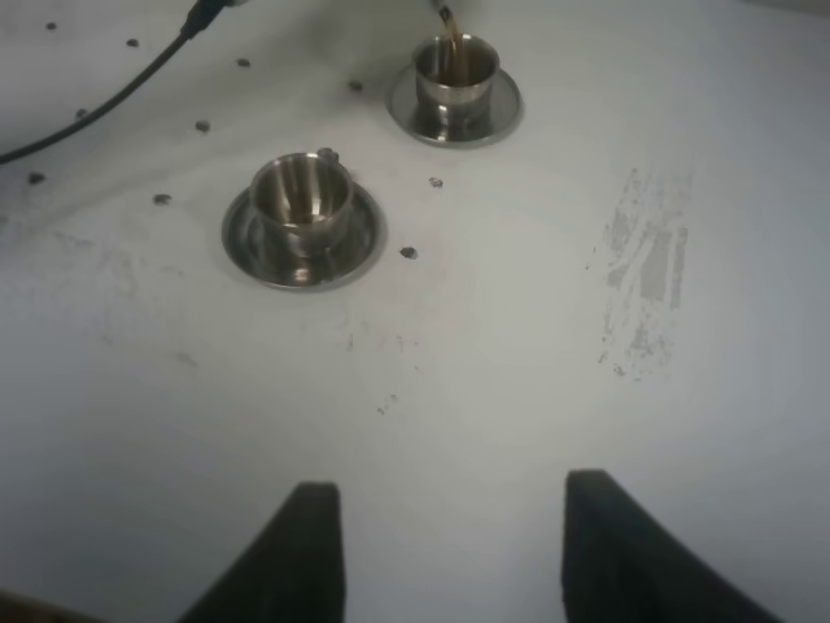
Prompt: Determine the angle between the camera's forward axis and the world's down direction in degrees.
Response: 37°.

